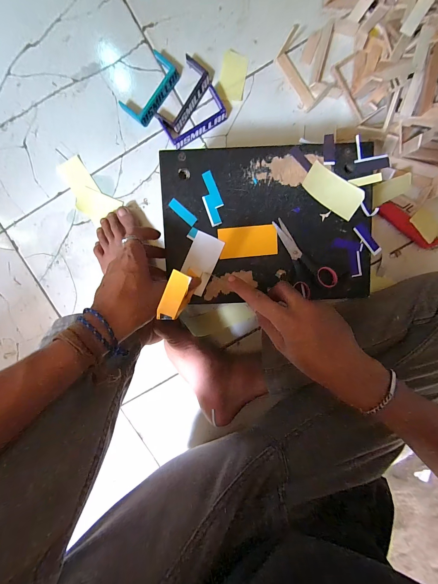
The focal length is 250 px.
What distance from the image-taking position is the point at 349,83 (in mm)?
425

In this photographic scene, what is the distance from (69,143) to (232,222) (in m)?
0.346

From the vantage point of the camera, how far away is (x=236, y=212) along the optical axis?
33.0 cm

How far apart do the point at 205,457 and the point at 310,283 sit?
0.976 feet

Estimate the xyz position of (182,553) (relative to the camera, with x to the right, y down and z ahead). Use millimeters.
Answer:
(-36, 259, 249)

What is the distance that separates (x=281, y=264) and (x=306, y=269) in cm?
3.3

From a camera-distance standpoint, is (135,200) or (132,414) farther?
(132,414)

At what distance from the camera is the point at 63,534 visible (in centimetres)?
19.2

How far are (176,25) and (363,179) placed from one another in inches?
16.00

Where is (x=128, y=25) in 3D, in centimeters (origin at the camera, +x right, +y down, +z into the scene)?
(-15.1, -44.4, 41.8)

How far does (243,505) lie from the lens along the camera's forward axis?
300mm

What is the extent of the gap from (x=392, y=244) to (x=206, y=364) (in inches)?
15.70

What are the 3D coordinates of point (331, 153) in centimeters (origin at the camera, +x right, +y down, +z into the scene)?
(14.3, -17.6, 32.0)

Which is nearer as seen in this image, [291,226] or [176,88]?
[291,226]

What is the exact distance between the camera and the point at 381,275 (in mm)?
459

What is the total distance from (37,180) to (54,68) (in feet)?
0.620

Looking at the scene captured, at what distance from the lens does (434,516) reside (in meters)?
0.655

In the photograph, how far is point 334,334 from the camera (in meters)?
0.273

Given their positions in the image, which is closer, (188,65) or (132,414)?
(188,65)

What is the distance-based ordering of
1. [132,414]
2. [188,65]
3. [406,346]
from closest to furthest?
[406,346], [188,65], [132,414]

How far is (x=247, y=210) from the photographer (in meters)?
0.329

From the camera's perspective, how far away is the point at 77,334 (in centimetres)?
21.3

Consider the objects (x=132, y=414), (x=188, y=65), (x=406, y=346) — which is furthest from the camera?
(x=132, y=414)
